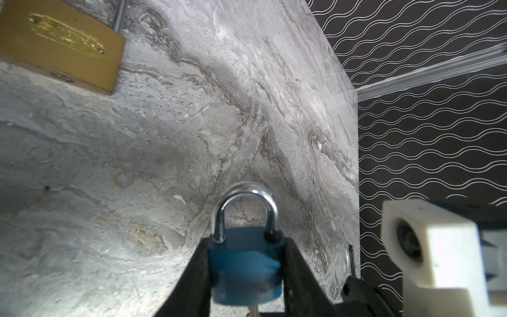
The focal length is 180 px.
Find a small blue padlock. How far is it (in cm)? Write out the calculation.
Pixel: (247, 255)
Edges: (208, 242), (284, 245)
Size in the image = √((284 − 208)² + (245 − 242)²) = 76 px
Actual size ≈ 3.6 cm
Depth = focal length × actual size ÷ size in the image = 180 × 3.6 ÷ 76 = 8.5 cm
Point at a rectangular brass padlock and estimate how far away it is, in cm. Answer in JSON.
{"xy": [55, 41], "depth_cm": 11.1}
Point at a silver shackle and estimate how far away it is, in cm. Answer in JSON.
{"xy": [243, 188], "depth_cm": 7.8}
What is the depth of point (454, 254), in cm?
7.4
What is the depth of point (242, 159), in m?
0.23
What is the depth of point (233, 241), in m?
0.08
